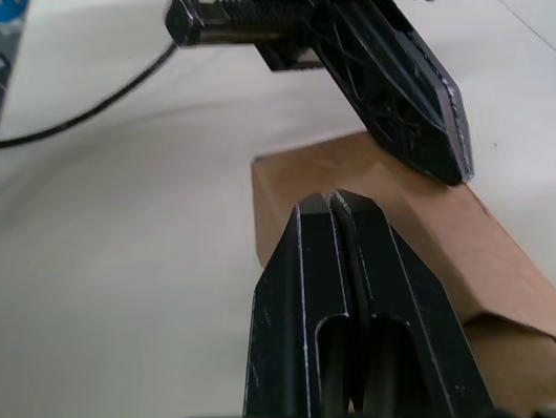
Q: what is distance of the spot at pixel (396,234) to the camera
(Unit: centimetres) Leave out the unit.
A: 7.5
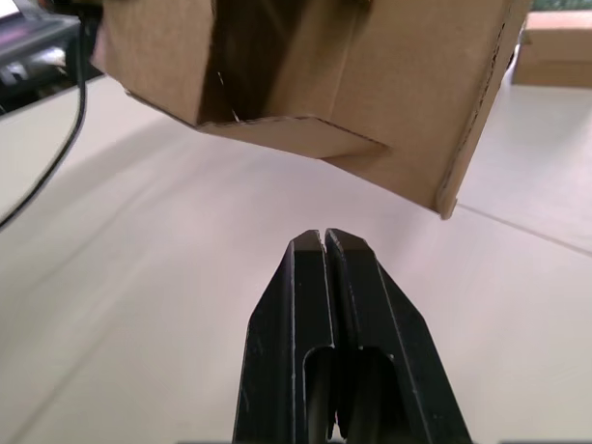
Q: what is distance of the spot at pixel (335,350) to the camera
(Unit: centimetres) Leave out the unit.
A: 6.2
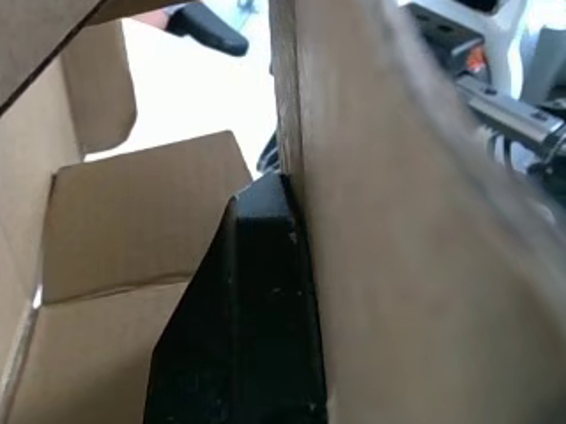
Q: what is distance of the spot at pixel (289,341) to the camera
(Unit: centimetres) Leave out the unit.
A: 6.3
